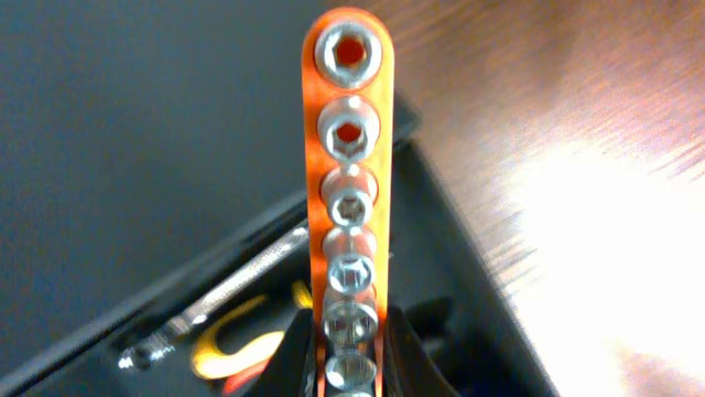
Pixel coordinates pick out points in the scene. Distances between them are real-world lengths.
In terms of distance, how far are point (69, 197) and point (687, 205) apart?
1.189 feet

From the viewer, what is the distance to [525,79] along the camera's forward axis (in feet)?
0.736

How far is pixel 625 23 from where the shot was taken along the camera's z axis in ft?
0.758

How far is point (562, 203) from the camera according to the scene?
23.7 centimetres

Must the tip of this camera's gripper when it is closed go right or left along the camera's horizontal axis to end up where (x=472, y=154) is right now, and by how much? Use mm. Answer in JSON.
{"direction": "right", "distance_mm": 75}

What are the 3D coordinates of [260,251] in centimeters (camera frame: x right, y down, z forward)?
(-5.1, 2.9, 19.8)

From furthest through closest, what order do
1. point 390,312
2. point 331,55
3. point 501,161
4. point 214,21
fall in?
1. point 501,161
2. point 214,21
3. point 390,312
4. point 331,55

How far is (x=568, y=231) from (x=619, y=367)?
113 mm

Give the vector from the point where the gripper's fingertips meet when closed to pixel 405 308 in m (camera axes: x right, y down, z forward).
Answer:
(0.034, 0.034, 0.129)

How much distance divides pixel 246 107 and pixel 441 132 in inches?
4.98

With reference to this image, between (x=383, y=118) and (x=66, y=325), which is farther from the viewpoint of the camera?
(x=66, y=325)

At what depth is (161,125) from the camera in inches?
5.30

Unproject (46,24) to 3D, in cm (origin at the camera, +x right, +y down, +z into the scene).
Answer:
(-13.4, -7.6, 15.4)

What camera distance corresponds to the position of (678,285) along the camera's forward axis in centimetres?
25.7

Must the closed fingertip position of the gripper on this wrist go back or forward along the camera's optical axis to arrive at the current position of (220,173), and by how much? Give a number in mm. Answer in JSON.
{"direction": "forward", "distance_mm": 32}

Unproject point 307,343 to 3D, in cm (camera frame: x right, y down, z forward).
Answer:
(-0.9, 2.9, 7.1)

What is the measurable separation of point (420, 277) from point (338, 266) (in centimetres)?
15.7

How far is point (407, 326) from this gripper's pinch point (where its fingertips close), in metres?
0.021

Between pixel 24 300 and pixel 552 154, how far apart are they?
273mm

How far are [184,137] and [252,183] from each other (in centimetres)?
3.3

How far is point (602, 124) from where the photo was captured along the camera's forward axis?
0.773ft

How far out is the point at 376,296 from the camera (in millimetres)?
81

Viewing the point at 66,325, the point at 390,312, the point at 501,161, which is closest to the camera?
the point at 390,312

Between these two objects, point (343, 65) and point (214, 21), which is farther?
point (214, 21)

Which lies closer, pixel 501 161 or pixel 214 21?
pixel 214 21

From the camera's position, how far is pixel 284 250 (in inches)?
7.82

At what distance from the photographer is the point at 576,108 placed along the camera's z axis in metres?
0.232
